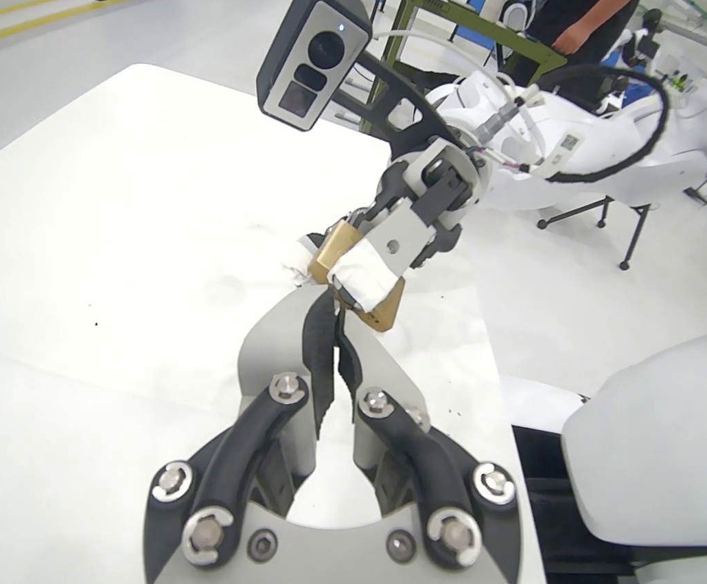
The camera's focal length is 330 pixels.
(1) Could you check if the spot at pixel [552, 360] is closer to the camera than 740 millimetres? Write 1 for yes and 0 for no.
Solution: 0
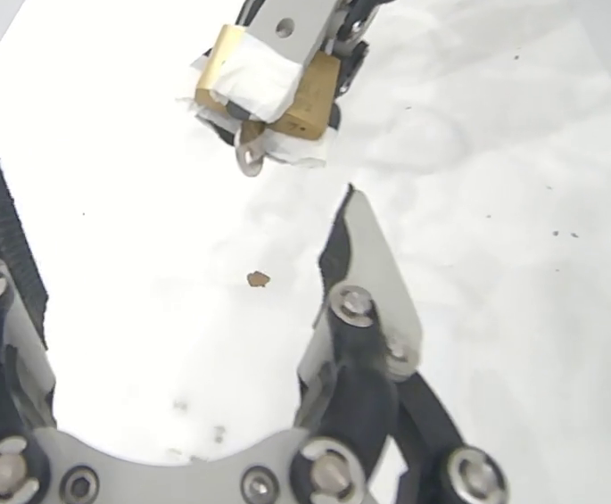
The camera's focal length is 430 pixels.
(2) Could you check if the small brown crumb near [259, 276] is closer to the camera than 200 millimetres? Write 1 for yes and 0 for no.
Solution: 0
